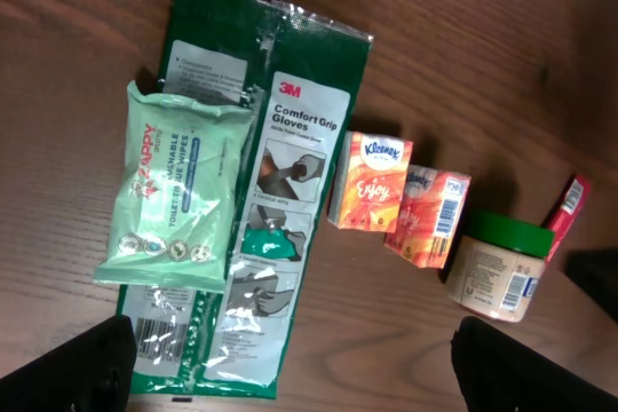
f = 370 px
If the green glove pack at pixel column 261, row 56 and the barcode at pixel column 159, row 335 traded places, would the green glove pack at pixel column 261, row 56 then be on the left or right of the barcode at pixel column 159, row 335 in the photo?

left

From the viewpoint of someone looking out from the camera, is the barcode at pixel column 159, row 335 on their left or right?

left

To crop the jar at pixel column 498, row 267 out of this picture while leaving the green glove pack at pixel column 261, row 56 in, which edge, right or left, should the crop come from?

right

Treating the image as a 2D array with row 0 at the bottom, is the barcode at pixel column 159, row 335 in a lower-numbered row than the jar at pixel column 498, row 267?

yes

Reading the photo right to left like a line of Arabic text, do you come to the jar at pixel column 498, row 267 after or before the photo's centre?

before

